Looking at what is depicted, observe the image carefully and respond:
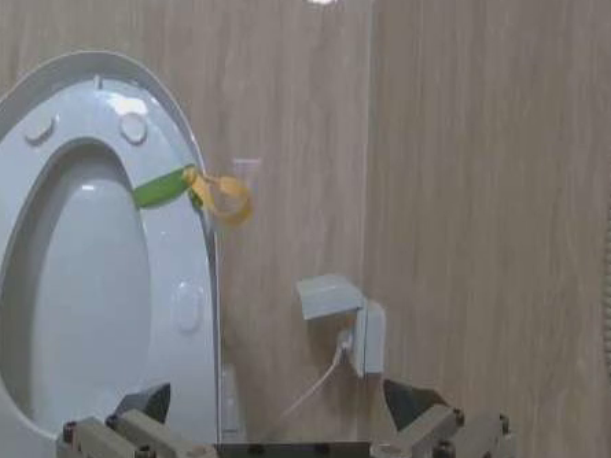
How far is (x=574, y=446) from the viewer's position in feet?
1.270

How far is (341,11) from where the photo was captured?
3.118 feet

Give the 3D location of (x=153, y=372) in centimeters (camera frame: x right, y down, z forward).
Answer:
(-19.3, 13.6, 53.7)

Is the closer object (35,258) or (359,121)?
(35,258)

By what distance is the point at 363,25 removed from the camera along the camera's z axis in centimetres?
95.9

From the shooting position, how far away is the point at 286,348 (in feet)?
3.059

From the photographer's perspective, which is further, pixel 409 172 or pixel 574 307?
pixel 409 172

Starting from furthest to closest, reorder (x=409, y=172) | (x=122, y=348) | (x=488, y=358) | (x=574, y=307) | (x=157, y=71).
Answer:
(x=157, y=71), (x=409, y=172), (x=122, y=348), (x=488, y=358), (x=574, y=307)

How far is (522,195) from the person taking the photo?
0.470 meters

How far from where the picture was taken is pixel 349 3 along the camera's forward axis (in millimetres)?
954

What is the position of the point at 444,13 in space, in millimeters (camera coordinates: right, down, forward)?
(192, -226, 648)

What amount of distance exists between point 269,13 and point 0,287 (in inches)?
25.10

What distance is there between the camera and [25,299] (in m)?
0.569

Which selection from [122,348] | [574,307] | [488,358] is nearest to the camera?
[574,307]

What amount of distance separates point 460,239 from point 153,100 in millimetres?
443

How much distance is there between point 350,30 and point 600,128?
0.643 metres

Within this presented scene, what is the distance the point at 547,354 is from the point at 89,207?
0.577 m

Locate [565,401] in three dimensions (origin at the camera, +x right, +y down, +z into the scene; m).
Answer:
(0.226, 0.114, 0.401)

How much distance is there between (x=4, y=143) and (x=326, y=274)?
24.26 inches

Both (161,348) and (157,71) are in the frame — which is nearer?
(161,348)

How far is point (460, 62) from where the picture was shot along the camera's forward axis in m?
0.598

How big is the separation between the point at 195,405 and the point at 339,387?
462mm

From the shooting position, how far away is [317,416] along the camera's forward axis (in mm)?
934
